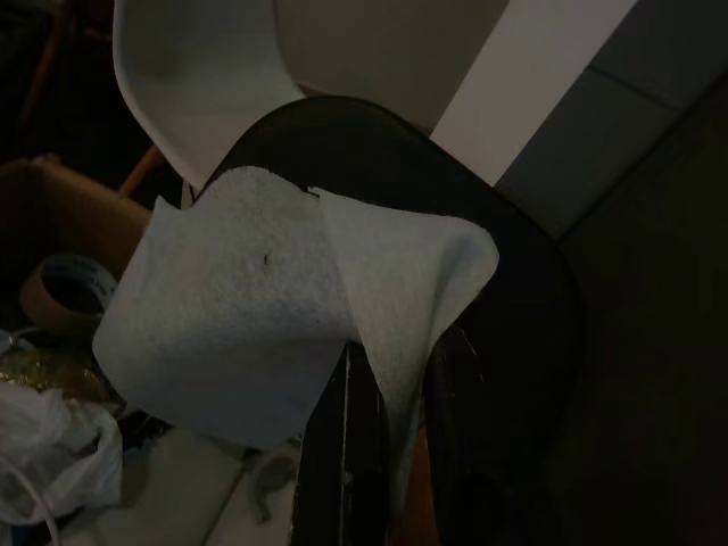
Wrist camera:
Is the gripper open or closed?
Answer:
Closed or nearly closed, pinching the cloth
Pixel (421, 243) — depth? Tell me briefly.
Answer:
Relative to the camera, pixel (421, 243) sits at a depth of 9.3 centimeters.
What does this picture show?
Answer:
In a dim, cluttered room, a dark gripper holds a thin white sheet like a tissue or cloth over a rounded black surface, with a white chair behind and a cardboard box holding a roll of tape to the left.
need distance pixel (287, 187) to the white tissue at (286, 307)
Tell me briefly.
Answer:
The 3D distance between pixel (287, 187) and the white tissue at (286, 307) comes to 3.4 centimeters.
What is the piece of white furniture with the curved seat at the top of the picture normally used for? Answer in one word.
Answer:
Sitting
